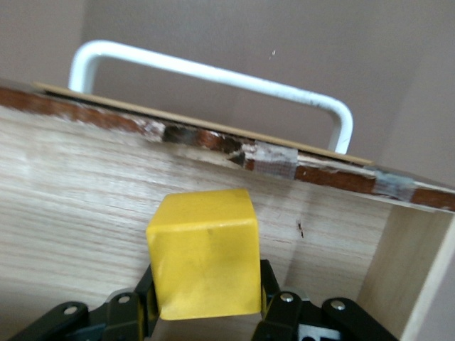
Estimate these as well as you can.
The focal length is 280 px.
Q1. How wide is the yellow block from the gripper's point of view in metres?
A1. 0.049 m

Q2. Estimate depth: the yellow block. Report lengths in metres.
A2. 0.121 m

